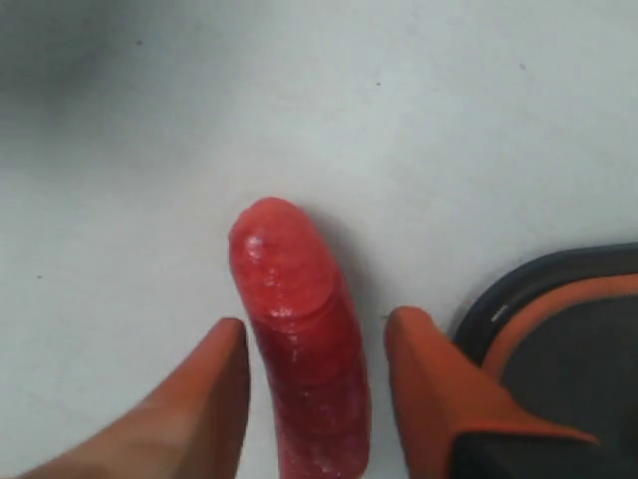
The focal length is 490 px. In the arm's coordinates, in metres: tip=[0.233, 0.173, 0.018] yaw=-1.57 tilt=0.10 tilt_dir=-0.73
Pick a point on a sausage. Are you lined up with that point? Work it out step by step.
Sausage: pixel (284, 270)
Spot straight below the gripper: (323, 354)
Error right in the picture ≈ -0.010 m
Error up in the picture ≈ 0.020 m
Picture right, in the arm's axes = (cos(yaw), sin(yaw)) = (cos(-1.57), sin(-1.57)) = (0.001, -1.000)
Picture up, in the arm's axes = (-sin(yaw), cos(yaw)) = (1.000, 0.001)
Move = error right × picture right + error up × picture up = -0.010 × (0.001, -1.000) + 0.020 × (1.000, 0.001) = (0.020, 0.010) m
New position = tip + move = (0.233, 0.173) + (0.020, 0.010) = (0.253, 0.183) m
Length of the move = √(0.020² + 0.010²) = 0.022 m
Lined up (within 0.02 m)? 0.022 ≥ 0.02, so no
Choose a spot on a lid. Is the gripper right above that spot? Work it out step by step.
Lid: pixel (568, 368)
Spot straight below the gripper: (323, 354)
Error right in the picture ≈ 0.086 m
Error up in the picture ≈ -0.027 m
Picture right, in the arm's axes = (cos(yaw), sin(yaw)) = (cos(-1.57), sin(-1.57)) = (0.001, -1.000)
Picture up, in the arm's axes = (-sin(yaw), cos(yaw)) = (1.000, 0.001)
Move = error right × picture right + error up × picture up = 0.086 × (0.001, -1.000) + (-0.027) × (1.000, 0.001) = (-0.027, -0.086) m
New position = tip + move = (0.233, 0.173) + (-0.027, -0.086) = (0.206, 0.087) m
Length of the move = √((-0.027)² + (-0.086)²) = 0.090 m
Lined up (within 0.02 m)? 0.090 ≥ 0.02, so no
